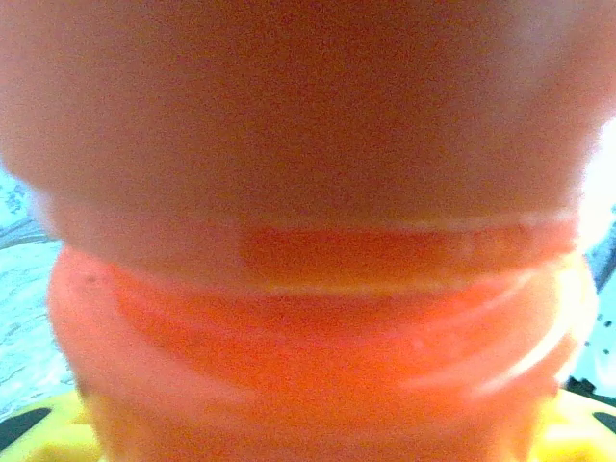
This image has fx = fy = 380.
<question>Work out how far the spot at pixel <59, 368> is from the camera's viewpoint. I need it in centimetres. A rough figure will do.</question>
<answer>39</answer>
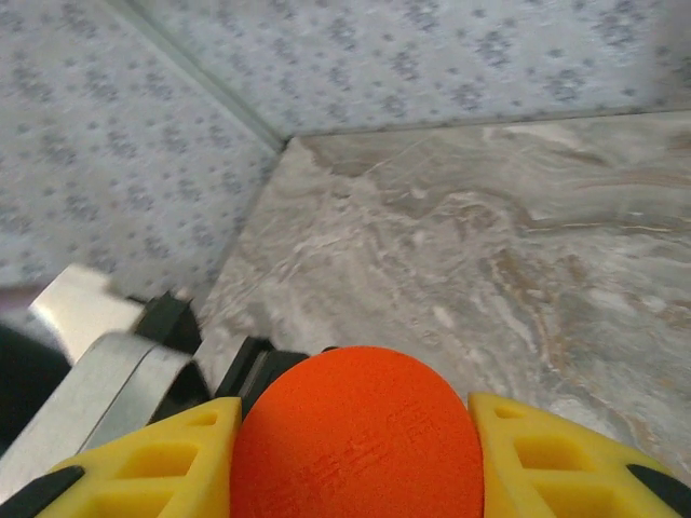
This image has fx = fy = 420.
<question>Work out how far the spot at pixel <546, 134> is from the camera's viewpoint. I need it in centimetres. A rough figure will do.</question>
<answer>48</answer>
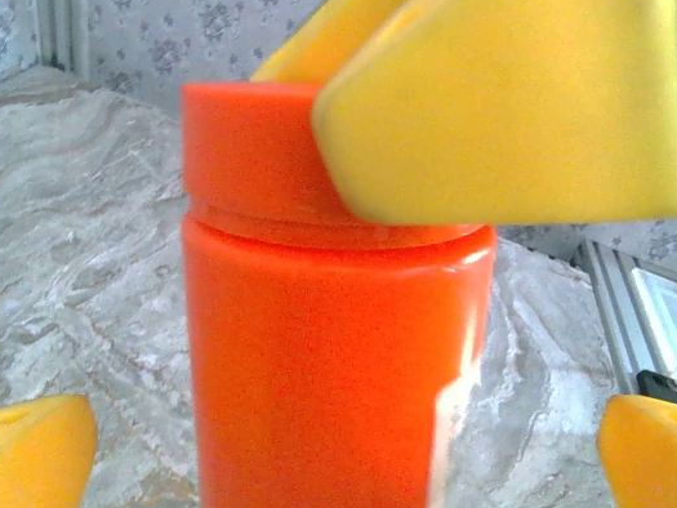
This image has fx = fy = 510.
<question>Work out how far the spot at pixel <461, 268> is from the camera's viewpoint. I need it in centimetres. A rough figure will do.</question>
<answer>6</answer>
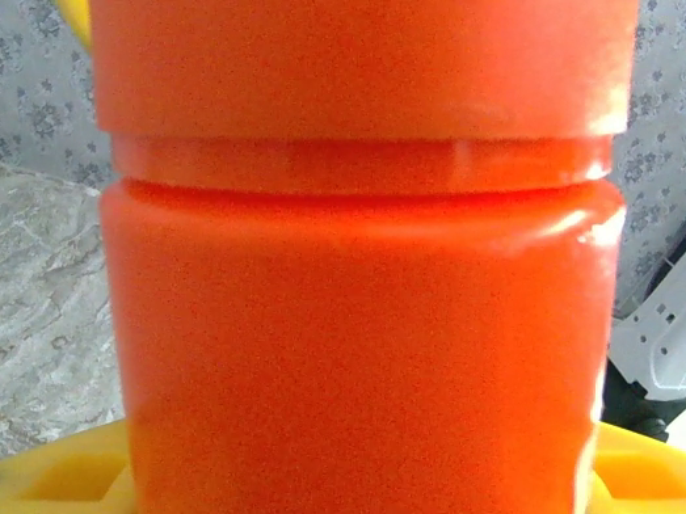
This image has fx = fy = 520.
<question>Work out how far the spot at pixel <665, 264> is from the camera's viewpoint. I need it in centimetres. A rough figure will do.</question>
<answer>73</answer>
